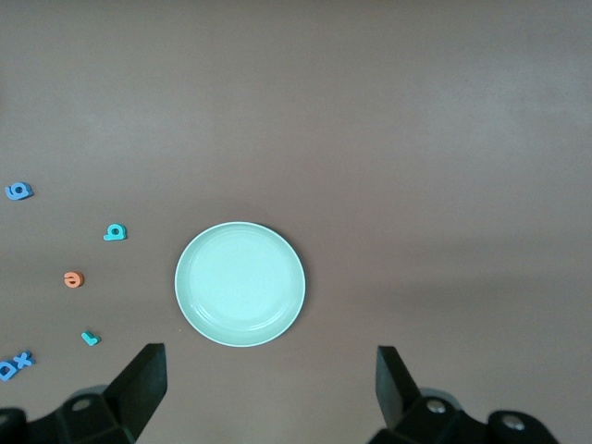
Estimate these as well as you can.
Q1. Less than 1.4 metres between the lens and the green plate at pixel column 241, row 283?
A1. yes

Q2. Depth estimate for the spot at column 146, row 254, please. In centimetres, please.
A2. roughly 56.5 centimetres

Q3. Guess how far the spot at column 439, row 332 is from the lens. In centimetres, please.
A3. roughly 57.9 centimetres

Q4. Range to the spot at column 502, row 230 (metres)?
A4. roughly 0.553 metres

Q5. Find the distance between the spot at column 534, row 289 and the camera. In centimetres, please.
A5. roughly 56.6 centimetres

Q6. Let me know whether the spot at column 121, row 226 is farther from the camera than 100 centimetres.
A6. no

